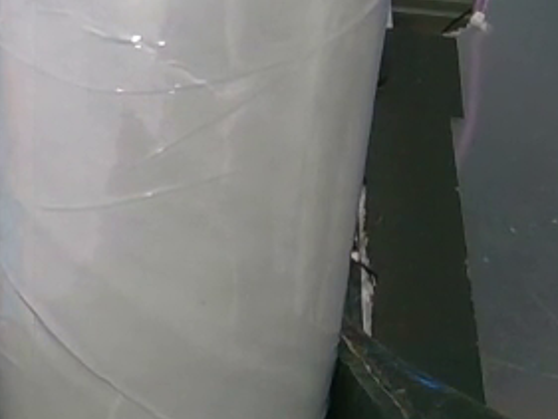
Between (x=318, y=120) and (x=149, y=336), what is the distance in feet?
0.107

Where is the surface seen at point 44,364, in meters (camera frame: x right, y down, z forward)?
(-0.030, 0.020, 0.097)

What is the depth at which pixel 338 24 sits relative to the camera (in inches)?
3.62

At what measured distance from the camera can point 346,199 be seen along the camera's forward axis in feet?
0.335

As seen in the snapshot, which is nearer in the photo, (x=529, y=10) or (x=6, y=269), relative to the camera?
(x=6, y=269)

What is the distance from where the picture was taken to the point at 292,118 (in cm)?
9.1

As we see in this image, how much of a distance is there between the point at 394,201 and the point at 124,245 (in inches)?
13.82

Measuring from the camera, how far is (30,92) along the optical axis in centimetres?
9.1

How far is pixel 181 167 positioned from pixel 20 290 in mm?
29

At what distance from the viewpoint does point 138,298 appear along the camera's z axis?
9.1 cm

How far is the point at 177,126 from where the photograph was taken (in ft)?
0.285

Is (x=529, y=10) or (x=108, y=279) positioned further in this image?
(x=529, y=10)

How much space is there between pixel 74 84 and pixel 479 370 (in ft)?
1.101

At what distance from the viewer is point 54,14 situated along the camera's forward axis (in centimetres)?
8.7

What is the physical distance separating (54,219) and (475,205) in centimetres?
37.2

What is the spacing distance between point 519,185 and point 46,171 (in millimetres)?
395

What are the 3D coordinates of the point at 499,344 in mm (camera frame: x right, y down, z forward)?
(106, 66, 398)

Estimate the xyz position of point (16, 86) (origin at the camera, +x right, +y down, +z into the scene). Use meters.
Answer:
(-0.032, -0.015, 0.092)

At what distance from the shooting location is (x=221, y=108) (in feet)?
0.285

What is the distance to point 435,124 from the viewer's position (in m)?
0.466
